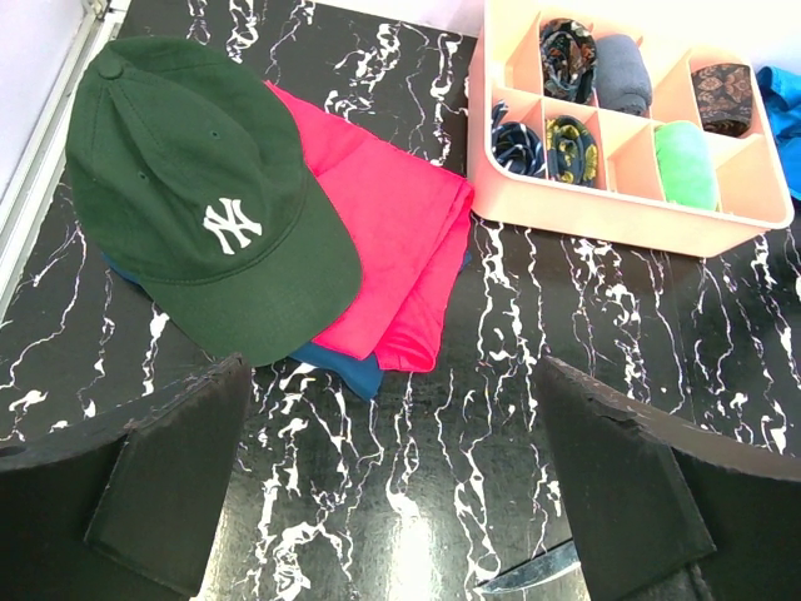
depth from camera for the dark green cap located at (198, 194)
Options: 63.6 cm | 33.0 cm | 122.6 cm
33.0 cm
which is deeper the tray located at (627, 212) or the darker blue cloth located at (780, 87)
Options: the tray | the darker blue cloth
the darker blue cloth
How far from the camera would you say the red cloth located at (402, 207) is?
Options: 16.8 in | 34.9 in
16.8 in
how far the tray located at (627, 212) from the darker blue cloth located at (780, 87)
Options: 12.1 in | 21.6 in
12.1 in
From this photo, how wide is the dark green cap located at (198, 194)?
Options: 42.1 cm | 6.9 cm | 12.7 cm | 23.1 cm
23.1 cm
